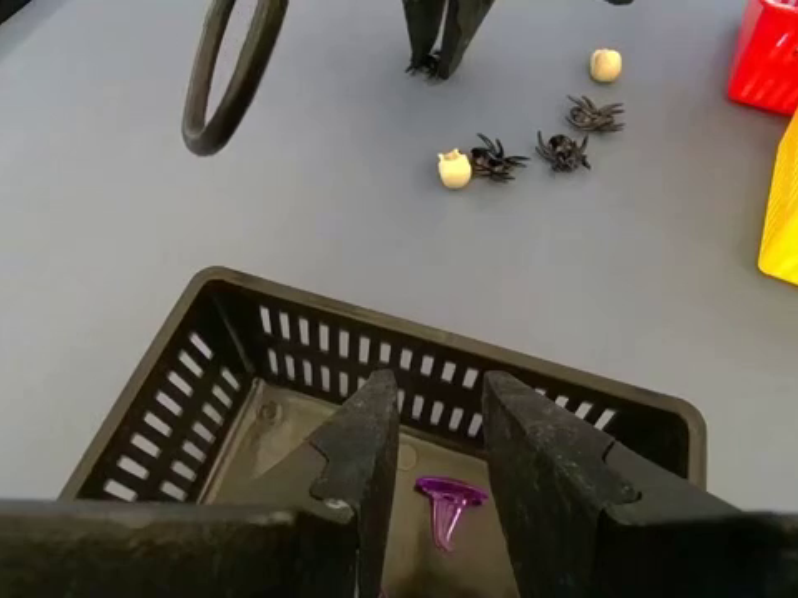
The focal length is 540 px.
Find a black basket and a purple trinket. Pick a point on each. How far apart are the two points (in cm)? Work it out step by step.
Black basket: pixel (250, 377), depth ≈ 19.8 cm
Purple trinket: pixel (444, 509), depth ≈ 17.9 cm
Gap in the image plane ≈ 8.0 cm
Depth gap = 19.8 - 17.9 = 1.9 cm
Straight-line distance = √(gap in the image plane² + depth gap²) = √(8.0² + 1.9²) = 8.2 cm
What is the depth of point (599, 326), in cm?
22.0
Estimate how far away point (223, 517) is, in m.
0.035
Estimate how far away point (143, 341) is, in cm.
21.8
